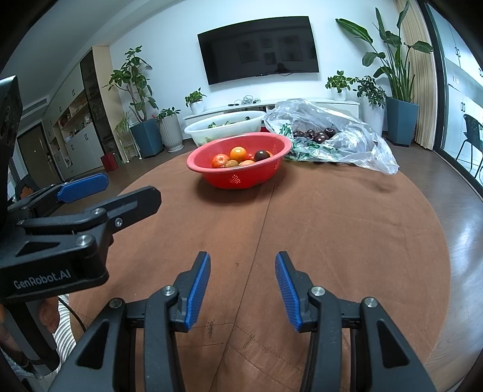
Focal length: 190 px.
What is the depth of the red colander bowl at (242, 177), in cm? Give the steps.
Actual size ≈ 14.5 cm
Edges: (195, 171), (288, 152)
Size in the image = √((288 - 195)² + (171 - 152)²) = 95 px
Depth = focal length × actual size / size in the image = 190 × 14.5 / 95 = 29.0 cm
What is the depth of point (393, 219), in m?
0.193
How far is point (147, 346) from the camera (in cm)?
4.4
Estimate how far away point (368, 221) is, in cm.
20.3
